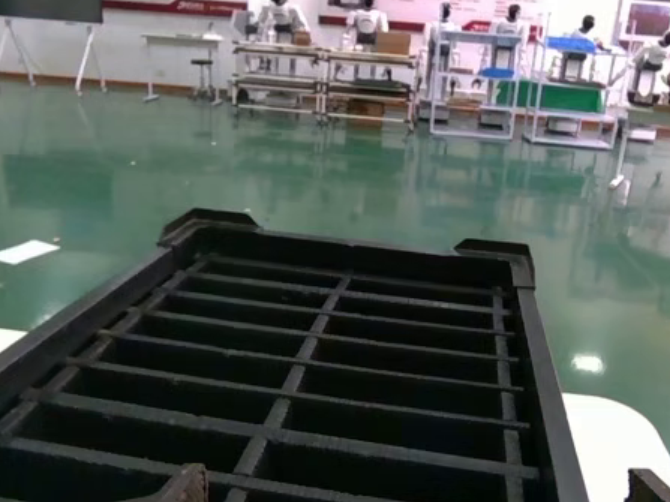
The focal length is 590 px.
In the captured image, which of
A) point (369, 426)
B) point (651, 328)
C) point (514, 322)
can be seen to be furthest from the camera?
point (651, 328)

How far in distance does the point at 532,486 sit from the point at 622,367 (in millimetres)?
2051

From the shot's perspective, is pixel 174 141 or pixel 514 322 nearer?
pixel 514 322

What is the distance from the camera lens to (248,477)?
311 mm

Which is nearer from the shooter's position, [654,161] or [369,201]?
[369,201]

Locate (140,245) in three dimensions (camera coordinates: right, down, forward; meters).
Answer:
(-0.918, -0.031, 2.860)

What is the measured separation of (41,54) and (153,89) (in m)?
1.263

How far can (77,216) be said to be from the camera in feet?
10.373

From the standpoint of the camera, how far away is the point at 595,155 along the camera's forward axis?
5.478m

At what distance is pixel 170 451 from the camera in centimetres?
35.0

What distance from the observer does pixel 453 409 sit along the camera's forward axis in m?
0.388

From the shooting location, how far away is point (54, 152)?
435.9 cm

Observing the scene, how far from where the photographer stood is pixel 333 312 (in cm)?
48.2

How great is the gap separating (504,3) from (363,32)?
150.6 cm

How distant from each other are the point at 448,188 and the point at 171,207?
186.2cm

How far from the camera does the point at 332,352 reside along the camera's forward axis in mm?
439

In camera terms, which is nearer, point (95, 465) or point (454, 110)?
point (95, 465)

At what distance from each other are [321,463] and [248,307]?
18.5 cm

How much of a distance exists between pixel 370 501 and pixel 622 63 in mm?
6237

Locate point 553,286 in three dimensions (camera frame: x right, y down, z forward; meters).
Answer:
(1.042, 0.171, 2.731)

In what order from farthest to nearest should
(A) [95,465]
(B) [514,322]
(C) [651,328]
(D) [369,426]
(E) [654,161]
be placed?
(E) [654,161] → (C) [651,328] → (B) [514,322] → (D) [369,426] → (A) [95,465]

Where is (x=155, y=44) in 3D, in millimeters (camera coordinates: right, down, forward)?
(-1934, -2237, 6406)

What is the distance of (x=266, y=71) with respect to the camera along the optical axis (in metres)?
5.992
